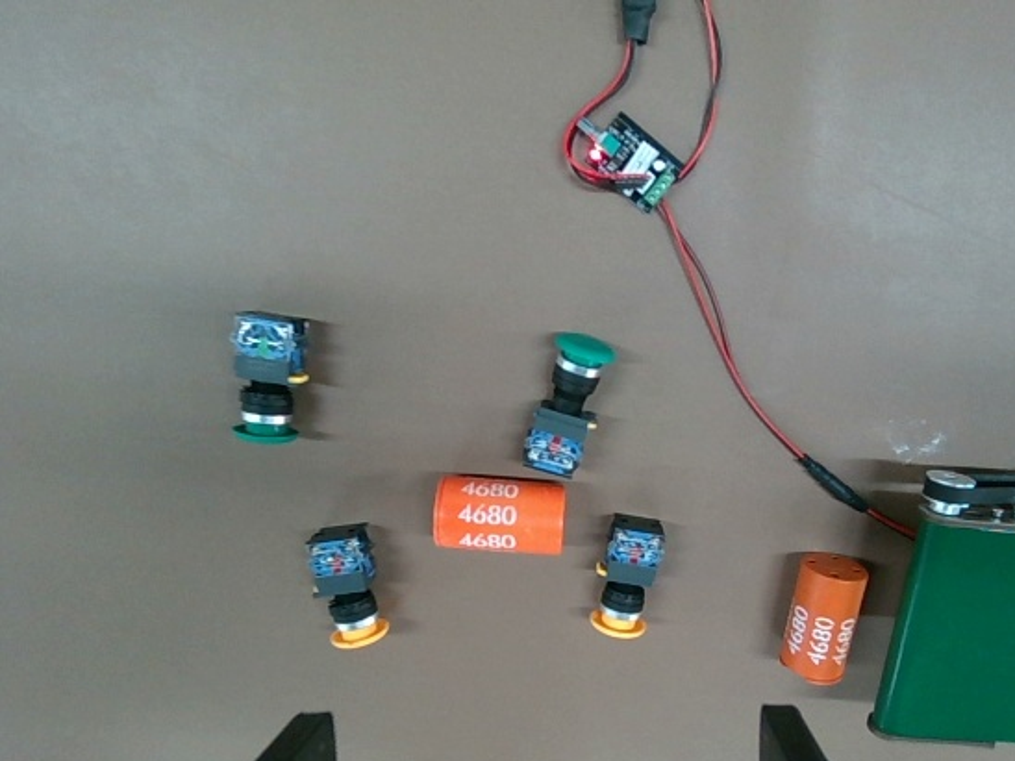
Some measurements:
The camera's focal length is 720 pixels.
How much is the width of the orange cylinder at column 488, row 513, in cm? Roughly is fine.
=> 5
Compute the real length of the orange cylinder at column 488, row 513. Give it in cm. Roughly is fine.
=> 8
